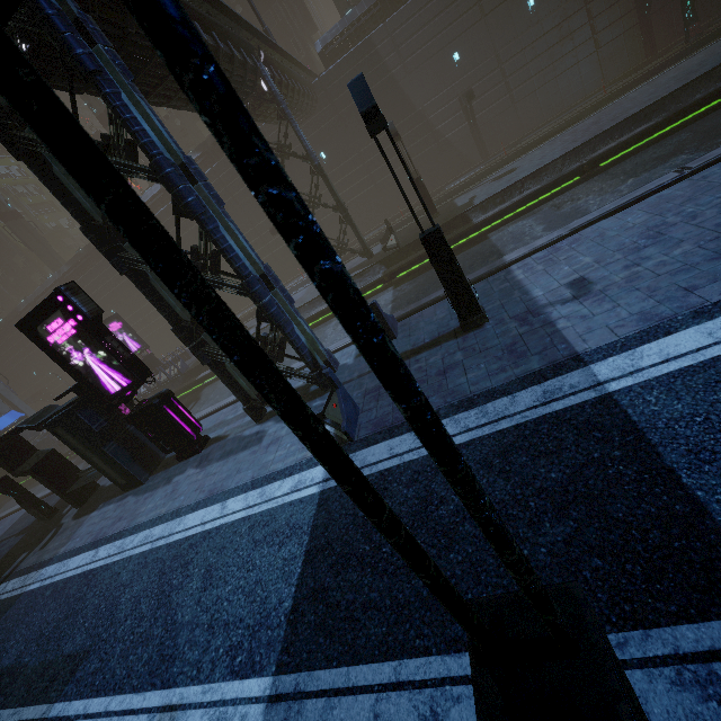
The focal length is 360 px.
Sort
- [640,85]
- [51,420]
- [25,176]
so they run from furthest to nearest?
[25,176] → [640,85] → [51,420]

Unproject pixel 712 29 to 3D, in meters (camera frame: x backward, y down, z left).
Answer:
(-21.20, -19.45, -20.71)

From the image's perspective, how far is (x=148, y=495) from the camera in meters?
11.4

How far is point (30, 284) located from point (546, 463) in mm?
72193

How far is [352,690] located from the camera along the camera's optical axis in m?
3.86

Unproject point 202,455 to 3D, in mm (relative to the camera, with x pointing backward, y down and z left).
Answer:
(-11555, 3051, 5073)

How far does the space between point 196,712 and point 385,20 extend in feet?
121

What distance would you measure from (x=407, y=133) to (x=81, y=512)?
107 feet

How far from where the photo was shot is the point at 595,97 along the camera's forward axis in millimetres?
24500

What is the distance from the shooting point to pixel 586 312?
6.77 metres

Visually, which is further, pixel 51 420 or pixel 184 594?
pixel 51 420

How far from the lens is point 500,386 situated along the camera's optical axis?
21.0 feet

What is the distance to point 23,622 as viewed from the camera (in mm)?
9164

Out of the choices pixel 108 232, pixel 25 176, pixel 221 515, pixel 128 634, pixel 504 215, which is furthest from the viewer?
pixel 25 176

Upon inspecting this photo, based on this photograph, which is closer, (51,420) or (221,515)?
(221,515)

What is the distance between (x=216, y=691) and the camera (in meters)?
4.71

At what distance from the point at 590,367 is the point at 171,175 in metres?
8.95

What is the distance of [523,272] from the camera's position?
9523 mm

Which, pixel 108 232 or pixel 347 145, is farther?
pixel 347 145

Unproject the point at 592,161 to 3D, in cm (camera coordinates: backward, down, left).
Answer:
(-1542, -851, -990)

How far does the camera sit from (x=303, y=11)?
37312 millimetres

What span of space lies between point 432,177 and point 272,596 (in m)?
33.1

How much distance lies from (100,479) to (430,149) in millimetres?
31886
